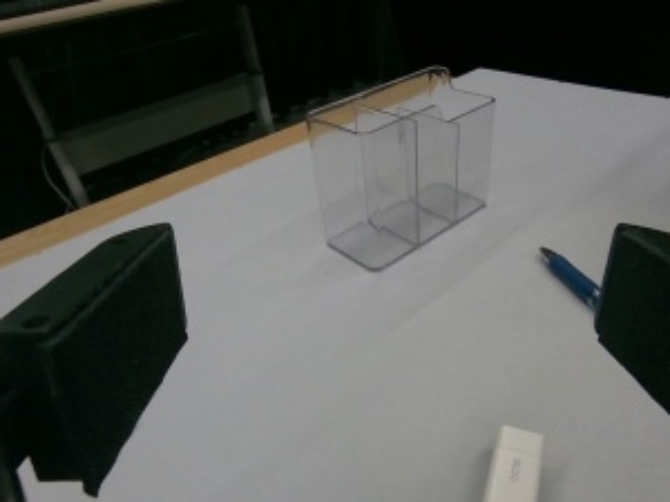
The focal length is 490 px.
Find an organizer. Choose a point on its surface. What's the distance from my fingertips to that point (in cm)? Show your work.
Where the fingertips would meet: pixel (398, 276), depth ~ 11.2 cm
Organizer: pixel (407, 177), depth ~ 31.8 cm
Forward = object depth - fingertip depth = 31.8 - 11.2 = 20.6 cm
Right of the fingertips ~ 2.4 cm
Down from the fingertips ~ -6.2 cm
Straight-line distance = sqrt(forward**2 + right**2 + down**2) = sqrt(20.6**2 + 2.4**2 + (-6.2)**2) = 21.6 cm
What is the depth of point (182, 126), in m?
1.82
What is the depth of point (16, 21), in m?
1.11
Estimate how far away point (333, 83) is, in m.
2.73
